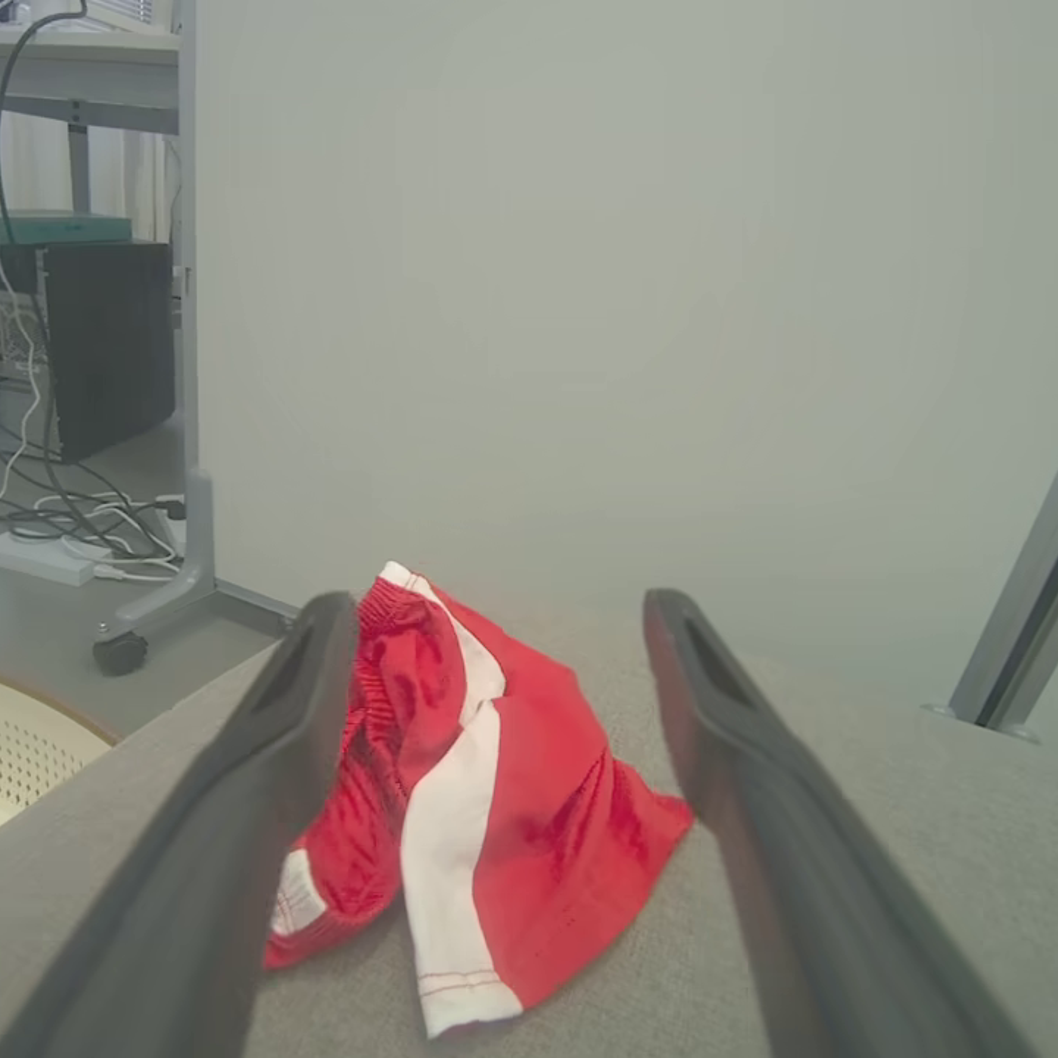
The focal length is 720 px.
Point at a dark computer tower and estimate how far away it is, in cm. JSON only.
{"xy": [97, 284], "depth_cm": 155.9}
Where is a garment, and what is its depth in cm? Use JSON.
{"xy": [490, 817], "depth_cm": 26.7}
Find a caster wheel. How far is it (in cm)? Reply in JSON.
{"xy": [118, 651], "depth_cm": 96.3}
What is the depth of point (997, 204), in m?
0.563
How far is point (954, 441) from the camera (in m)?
0.630
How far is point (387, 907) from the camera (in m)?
0.243
